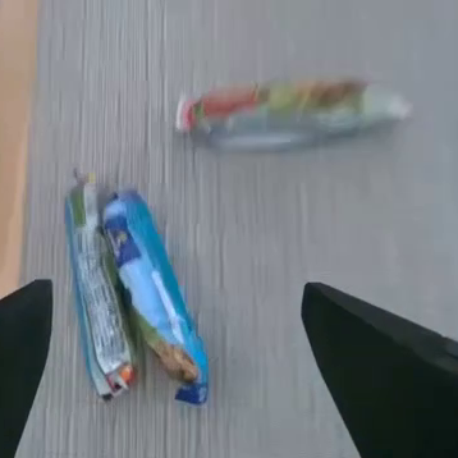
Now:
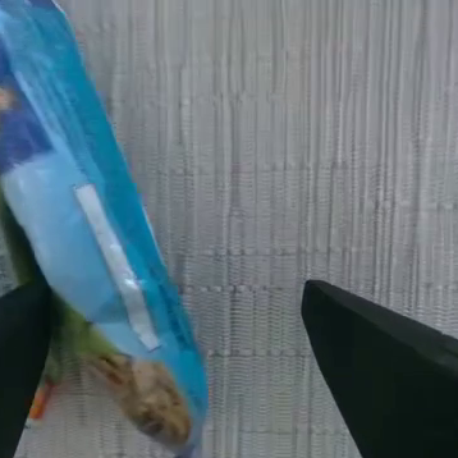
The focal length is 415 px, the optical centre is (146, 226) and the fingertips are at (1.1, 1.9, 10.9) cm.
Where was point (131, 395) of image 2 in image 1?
[172, 361]
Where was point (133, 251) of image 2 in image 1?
[174, 300]
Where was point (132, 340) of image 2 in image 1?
[173, 338]
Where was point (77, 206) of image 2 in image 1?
[151, 280]
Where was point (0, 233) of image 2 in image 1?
[114, 292]
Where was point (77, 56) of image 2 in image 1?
[151, 221]
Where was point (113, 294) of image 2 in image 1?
[165, 318]
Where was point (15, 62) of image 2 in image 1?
[128, 223]
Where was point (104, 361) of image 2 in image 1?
[160, 346]
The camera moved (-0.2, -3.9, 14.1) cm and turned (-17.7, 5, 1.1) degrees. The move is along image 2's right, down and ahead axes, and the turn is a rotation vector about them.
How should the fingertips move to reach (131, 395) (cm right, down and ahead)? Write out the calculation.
In image 1: (172, 361)
Lens distortion: small
With the camera's turn undone = (172, 361) rotated by (17.7, -5, -1.1) degrees = (136, 228)
Shift in y = 228 − 395 = -167 px
Pixels from centre = 228 − 226 = 2 px
Depth = (focal length × move down − pixels from centre × move ahead) / shift = (415 × (-3.9) − 2 × 14.1) / (-167) = (-1618.5 − 28.2) / (-167) = -1646.7 / (-167) = 9.9 cm
Right of the camera = (x − centre x) × depth / focal length = (131 − 146) × 9.9 / 415 = -0.4 cm
Down from the camera = (y − centre y) × depth / focal length = (395 − 226) × 9.9 / 415 = 4.0 cm
Offset = (right, down, depth) − fingertips = (-0.4, 4.0, 9.9) − (1.1, 1.9, 10.9) = (-1.5, 2.1, -1.0) cm
Would closing now pinch that exact spot? maybe
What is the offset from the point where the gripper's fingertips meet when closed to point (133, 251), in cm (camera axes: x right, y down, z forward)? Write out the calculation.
In image 1: (174, 300)
Lens distortion: small
With the camera's turn undone = (174, 300) rotated by (17.7, -5, -1.1) degrees = (138, 170)
Shift in y = 170 − 251 = -81 px
Pixels from centre = 170 − 226 = -56 px
Depth = (focal length × move down − pixels from centre × move ahead) / shift = (415 × (-3.9) − (-56) × 14.1) / (-81) = (-1618.5 − (-789.6)) / (-81) = -828.9 / (-81) = 10.2 cm
Right of the camera = (x − centre x) × depth / focal length = (133 − 146) × 10.2 / 415 = -0.3 cm
Down from the camera = (y − centre y) × depth / focal length = (251 − 226) × 10.2 / 415 = 0.6 cm
Offset = (right, down, depth) − fingertips = (-0.3, 0.6, 10.2) − (1.1, 1.9, 10.9) = (-1.4, -1.3, -0.7) cm
Would closing now pinch that exact spot? maybe
